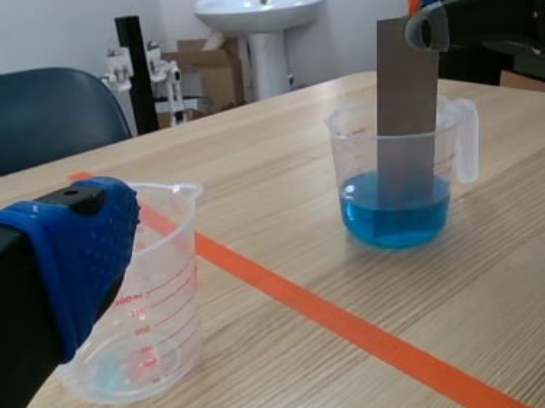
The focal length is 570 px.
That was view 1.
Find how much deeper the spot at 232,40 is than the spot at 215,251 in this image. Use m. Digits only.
2.397
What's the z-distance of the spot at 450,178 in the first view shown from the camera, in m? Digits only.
0.386
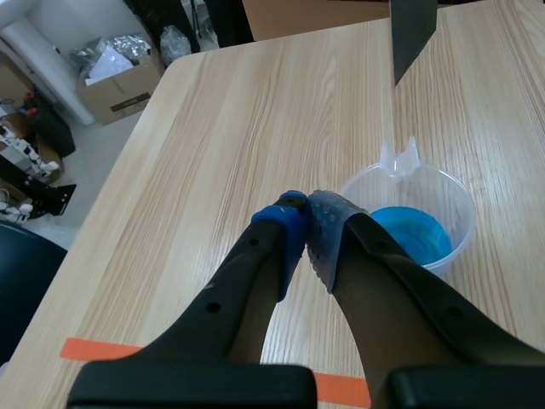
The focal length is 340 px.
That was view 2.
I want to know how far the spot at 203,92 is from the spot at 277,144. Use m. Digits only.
0.207
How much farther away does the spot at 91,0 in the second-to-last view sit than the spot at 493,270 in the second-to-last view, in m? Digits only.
1.977
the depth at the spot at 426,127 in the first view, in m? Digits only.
0.394
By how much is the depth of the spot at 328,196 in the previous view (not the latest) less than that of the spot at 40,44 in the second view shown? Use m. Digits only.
1.356
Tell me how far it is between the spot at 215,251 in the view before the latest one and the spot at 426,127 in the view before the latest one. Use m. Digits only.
0.175
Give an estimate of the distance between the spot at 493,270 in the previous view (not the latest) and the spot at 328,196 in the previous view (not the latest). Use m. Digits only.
0.169
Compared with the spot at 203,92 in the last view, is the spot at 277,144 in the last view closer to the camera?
yes
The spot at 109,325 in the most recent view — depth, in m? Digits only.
0.347
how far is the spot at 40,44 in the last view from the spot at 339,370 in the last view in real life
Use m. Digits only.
2.341
